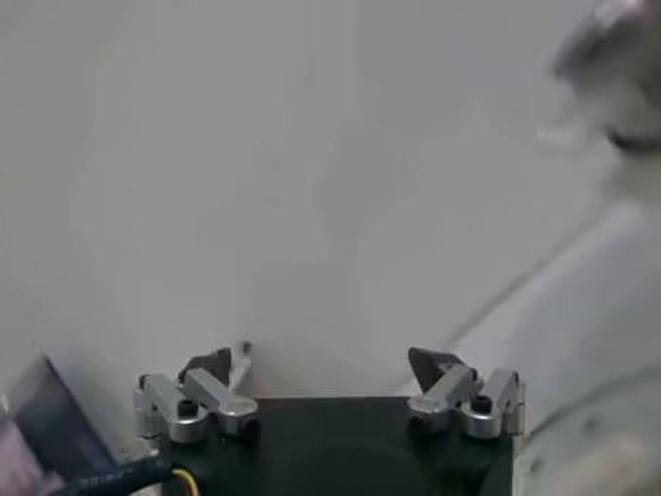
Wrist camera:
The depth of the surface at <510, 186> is 0.62 metres.
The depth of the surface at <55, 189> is 0.71 metres.
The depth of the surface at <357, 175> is 0.64 metres.
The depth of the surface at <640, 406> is 0.35 metres.
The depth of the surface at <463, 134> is 0.62 metres.
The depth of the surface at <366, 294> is 0.67 metres.
